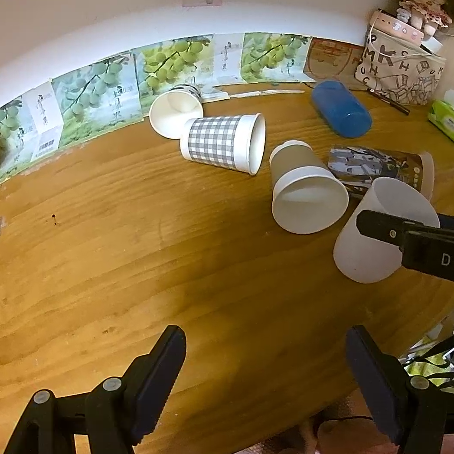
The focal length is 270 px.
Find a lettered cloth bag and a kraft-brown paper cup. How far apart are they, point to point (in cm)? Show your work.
Lettered cloth bag: at (401, 69), depth ≈ 41.2 cm
Kraft-brown paper cup: at (305, 191), depth ≈ 22.6 cm
Offset in the image plane ≈ 44.5 cm
Depth offset = 41.2 − 22.6 = 18.6 cm
Distance = √(offset in the image plane² + depth offset²) = √(44.5² + 18.6²) = 48.2 cm
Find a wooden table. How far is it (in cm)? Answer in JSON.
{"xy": [88, 274], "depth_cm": 21.3}
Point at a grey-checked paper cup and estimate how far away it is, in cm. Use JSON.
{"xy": [223, 143], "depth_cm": 24.9}
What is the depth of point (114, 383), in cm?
7.3
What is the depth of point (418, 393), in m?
0.065
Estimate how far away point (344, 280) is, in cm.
24.1
